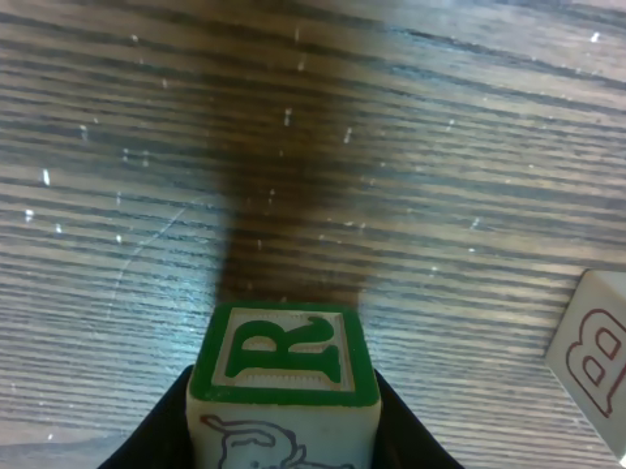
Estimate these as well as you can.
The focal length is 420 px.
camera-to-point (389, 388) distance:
3.2 inches.
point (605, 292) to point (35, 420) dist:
6.1 inches.
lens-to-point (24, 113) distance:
3.3 inches.
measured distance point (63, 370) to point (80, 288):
1.1 inches.
